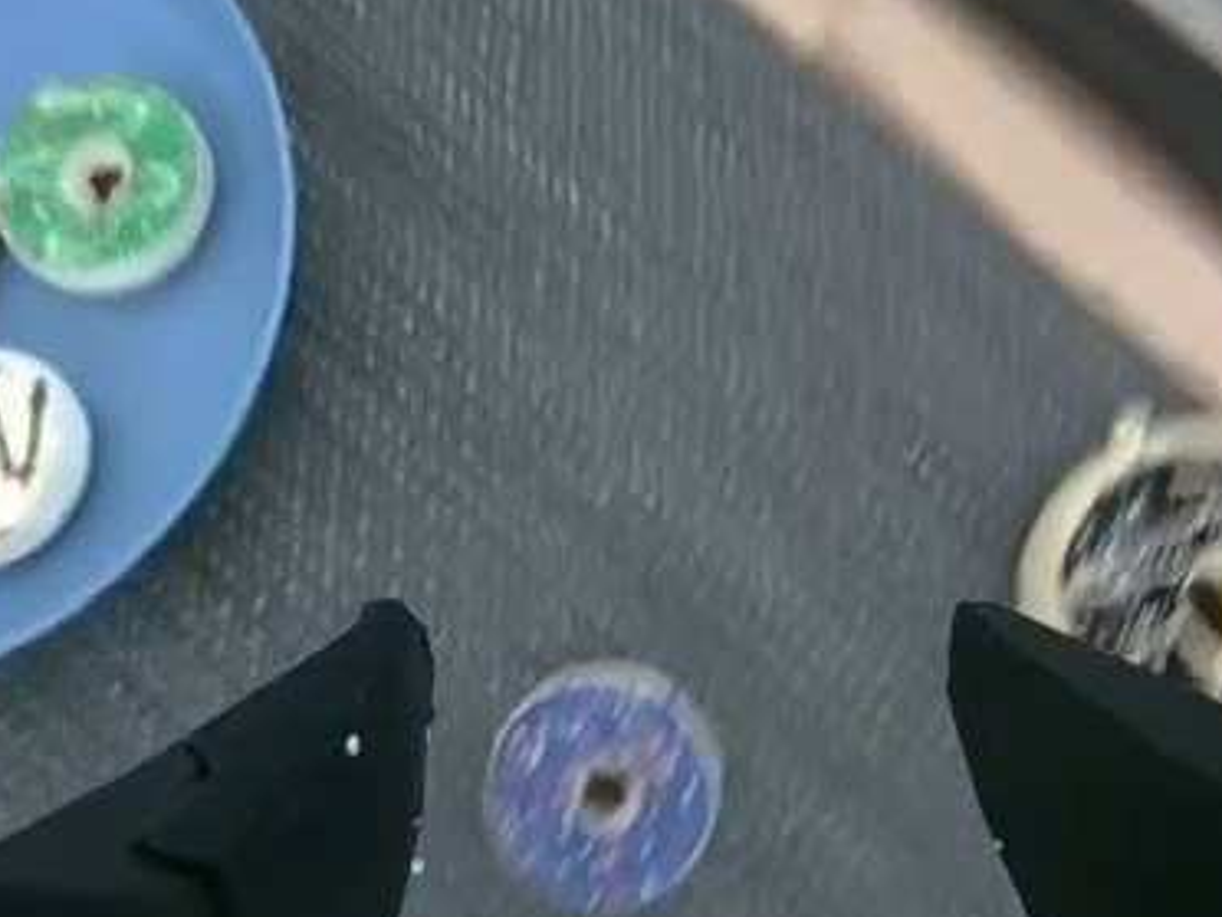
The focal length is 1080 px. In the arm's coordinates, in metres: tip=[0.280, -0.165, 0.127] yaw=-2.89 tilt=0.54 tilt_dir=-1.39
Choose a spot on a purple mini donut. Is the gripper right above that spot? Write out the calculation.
Purple mini donut: pixel (602, 790)
Where the gripper would land: (616, 656)
Gap right in the image: about -0.003 m
Gap up in the image: about -0.028 m
Image right, in the arm's axes = (cos(yaw), sin(yaw)) = (cos(-2.89), sin(-2.89)) = (-0.969, -0.249)
Image up, in the arm's axes = (-sin(yaw), cos(yaw)) = (0.249, -0.969)
Move = gap right * image right + gap up * image up = -0.003 * (-0.969, -0.249) + (-0.028) * (0.249, -0.969) = (-0.004, 0.028) m
New position = tip + move = (0.280, -0.165) + (-0.004, 0.028) = (0.276, -0.137) m
Length of the move = sqrt((-0.004)^2 + 0.028^2) = 0.028 m
Lined up (within 0.02 m)? 0.028 >= 0.02, so no
